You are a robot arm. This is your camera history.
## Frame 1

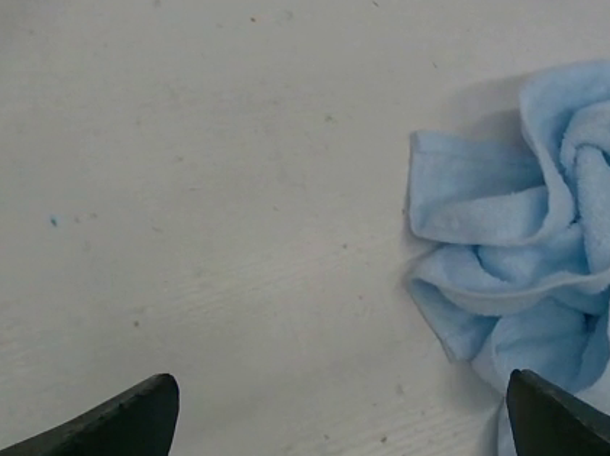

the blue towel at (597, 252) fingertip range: 0.199 m.
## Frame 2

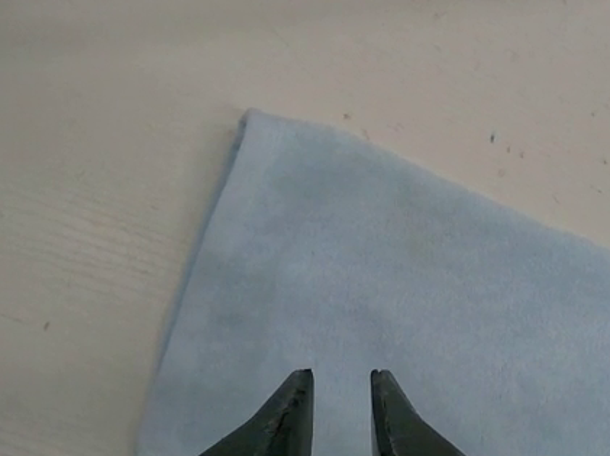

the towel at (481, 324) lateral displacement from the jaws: 0.061 m right.
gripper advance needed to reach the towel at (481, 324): 0.088 m.
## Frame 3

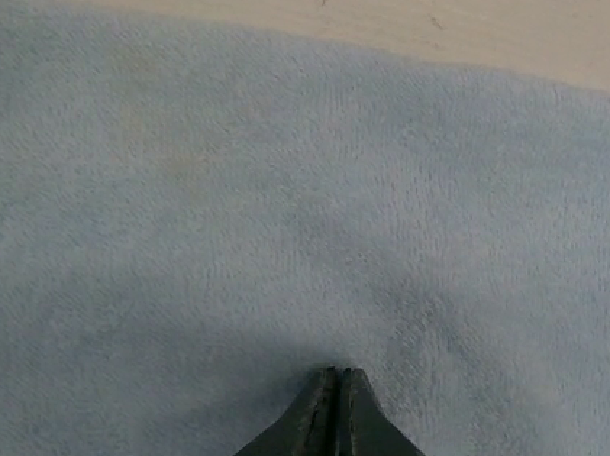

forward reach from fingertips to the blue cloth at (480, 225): 0.041 m.
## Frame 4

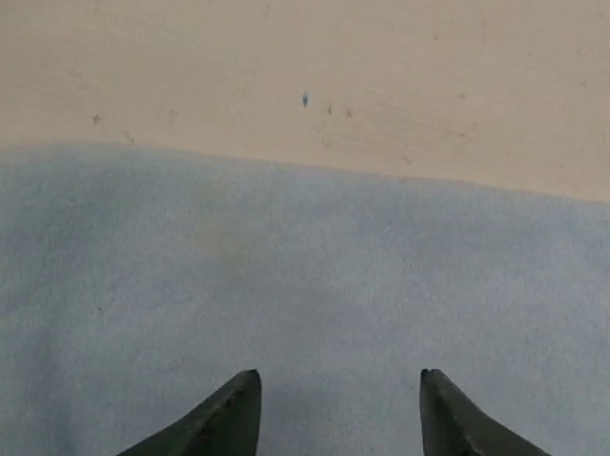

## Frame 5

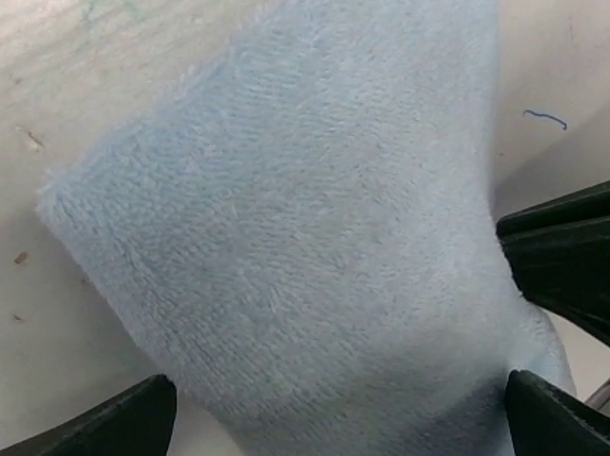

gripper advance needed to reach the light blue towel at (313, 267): 0.008 m.
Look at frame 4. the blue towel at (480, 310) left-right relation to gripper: Right.
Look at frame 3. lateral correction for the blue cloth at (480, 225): 0.039 m right.
